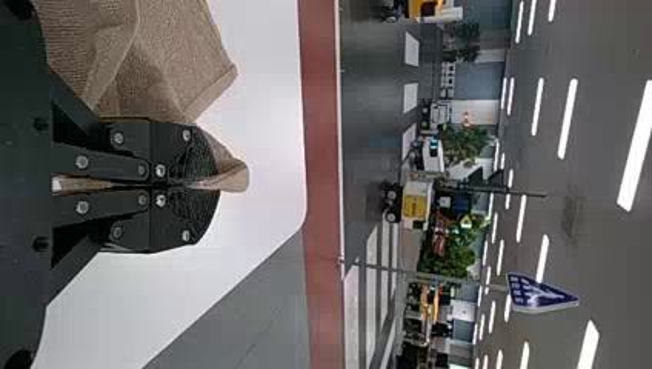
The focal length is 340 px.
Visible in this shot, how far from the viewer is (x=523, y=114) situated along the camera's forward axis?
8.950 meters

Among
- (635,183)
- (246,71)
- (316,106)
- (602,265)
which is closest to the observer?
(246,71)

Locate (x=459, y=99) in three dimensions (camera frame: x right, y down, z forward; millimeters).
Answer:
(5581, -3664, 14512)

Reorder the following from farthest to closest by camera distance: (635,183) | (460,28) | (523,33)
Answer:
(460,28) > (523,33) > (635,183)

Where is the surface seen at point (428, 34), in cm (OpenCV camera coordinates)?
(259.1, -396.1, 885.2)

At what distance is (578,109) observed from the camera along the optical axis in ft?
16.248

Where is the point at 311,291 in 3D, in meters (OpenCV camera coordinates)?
(-0.171, 0.942, 2.903)

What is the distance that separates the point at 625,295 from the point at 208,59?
4.337 meters

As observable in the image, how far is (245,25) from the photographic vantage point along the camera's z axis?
1.248 ft

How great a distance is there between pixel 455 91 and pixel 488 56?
5.949 feet

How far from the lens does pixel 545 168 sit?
6479 millimetres

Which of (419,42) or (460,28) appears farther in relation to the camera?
(460,28)

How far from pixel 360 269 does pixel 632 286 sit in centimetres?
269.0

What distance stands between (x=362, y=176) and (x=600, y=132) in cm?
301.6

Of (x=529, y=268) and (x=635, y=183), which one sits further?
(x=529, y=268)

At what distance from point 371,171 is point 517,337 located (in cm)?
588.7

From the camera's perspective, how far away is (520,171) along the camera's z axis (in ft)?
29.020

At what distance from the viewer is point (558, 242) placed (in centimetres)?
526.9

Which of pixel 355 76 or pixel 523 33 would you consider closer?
pixel 355 76

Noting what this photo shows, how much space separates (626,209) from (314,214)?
308.1 cm

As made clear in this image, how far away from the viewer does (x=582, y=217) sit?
443.4 cm

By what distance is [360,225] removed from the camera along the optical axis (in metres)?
4.127

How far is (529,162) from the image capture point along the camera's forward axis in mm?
7839
